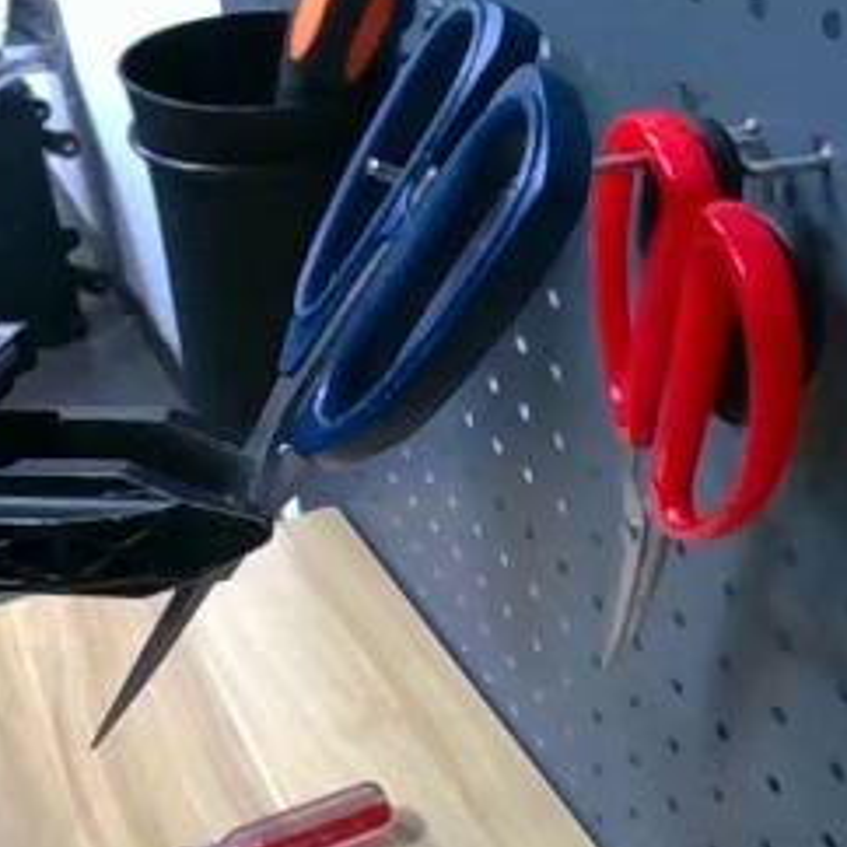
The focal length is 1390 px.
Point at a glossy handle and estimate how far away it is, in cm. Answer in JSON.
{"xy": [740, 281], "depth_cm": 25.8}
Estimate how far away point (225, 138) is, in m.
0.405
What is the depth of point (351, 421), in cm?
28.3
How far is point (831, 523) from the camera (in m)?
0.295
